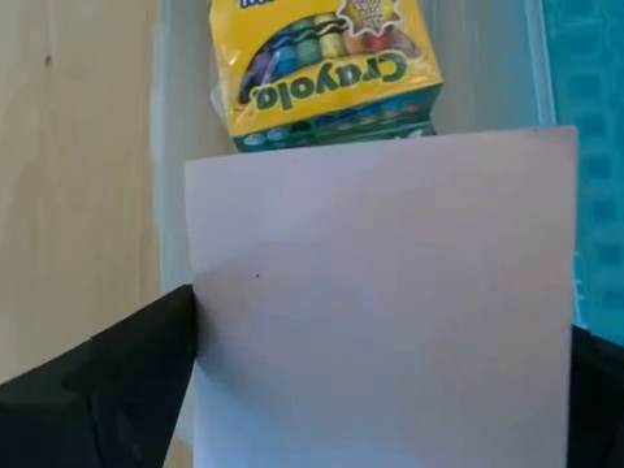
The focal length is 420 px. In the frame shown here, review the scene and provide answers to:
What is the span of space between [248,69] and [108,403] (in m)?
0.12

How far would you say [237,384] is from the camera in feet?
0.30

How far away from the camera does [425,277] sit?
2.84 inches

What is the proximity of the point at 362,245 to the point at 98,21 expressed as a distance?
0.18 meters

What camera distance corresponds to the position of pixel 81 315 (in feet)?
0.56

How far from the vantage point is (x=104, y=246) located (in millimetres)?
173

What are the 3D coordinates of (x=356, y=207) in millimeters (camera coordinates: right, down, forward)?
(8, -5, 76)

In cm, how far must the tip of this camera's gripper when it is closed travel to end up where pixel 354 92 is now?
7.1

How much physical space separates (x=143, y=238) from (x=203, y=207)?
95 mm

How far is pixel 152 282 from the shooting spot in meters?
0.17

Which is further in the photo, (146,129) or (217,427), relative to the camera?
(146,129)

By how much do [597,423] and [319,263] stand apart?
50mm

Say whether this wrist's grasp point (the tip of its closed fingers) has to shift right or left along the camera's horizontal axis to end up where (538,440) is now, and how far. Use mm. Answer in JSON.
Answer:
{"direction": "right", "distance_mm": 32}

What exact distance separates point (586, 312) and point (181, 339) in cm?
14.8

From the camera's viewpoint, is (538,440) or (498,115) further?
(498,115)

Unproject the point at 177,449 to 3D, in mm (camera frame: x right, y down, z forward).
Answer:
(-53, 85, 164)

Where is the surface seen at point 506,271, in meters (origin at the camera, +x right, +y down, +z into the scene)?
(0.030, 0.006, 0.067)

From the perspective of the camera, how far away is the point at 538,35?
0.17m

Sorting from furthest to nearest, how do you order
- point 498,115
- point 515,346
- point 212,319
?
point 498,115
point 212,319
point 515,346

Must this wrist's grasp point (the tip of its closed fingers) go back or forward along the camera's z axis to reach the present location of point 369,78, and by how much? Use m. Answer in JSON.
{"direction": "forward", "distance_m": 0.029}

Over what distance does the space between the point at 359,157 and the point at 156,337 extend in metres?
0.05

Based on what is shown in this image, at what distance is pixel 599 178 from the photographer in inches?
6.65

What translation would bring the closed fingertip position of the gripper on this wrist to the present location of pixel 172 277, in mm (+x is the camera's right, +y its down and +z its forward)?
(-61, -1, 60)

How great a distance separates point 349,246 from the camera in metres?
0.08

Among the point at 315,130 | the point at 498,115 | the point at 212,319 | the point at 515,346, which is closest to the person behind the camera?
the point at 515,346

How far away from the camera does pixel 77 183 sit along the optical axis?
17.6cm

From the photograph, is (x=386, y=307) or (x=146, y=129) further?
(x=146, y=129)
